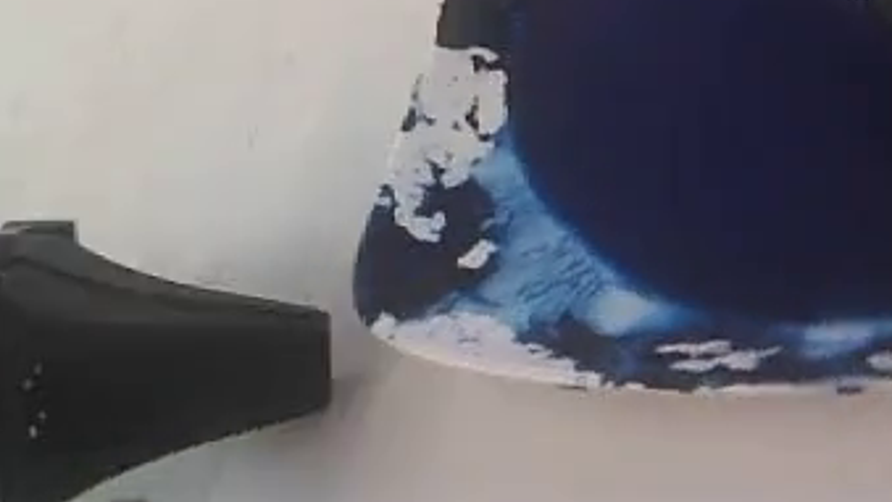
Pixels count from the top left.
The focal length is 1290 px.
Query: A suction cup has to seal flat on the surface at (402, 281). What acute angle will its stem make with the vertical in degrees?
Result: 30
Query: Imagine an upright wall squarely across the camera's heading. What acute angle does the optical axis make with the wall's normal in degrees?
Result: 39
